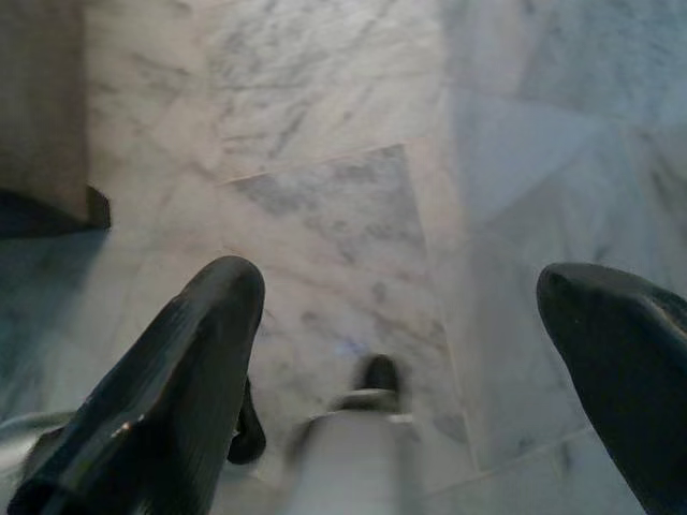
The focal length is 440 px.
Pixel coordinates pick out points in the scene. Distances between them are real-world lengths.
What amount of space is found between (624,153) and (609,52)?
0.162 m

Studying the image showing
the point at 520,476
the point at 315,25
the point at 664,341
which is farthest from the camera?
the point at 315,25

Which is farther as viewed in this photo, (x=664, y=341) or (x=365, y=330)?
(x=365, y=330)

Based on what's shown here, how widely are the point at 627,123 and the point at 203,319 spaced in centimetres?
75.5

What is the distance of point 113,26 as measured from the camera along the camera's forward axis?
2.690 ft

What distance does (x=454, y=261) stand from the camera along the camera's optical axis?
25.71 inches

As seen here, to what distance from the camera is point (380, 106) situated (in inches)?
27.19

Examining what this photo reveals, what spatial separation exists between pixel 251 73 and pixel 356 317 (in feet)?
1.444

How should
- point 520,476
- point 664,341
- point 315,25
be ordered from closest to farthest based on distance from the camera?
point 664,341
point 520,476
point 315,25

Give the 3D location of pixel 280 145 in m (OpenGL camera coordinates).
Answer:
(-0.103, 0.176, -0.701)

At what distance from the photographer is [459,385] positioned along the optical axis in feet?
2.078

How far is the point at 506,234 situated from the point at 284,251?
0.338 metres

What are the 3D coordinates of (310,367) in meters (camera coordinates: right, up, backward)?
(-0.051, -0.172, -0.658)

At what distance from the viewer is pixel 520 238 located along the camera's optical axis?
0.646 meters

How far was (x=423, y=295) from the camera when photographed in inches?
25.69

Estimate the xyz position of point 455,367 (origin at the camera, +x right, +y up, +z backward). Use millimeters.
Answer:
(163, -167, -637)

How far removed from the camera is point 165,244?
2.326 ft

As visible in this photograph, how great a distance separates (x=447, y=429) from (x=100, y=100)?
82.2 cm

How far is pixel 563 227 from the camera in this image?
64.1 centimetres

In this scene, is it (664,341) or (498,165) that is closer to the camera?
(664,341)

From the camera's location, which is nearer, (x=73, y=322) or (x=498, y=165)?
(x=498, y=165)

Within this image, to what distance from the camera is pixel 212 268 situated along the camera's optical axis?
9.7cm

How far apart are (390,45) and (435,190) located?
25.1 centimetres
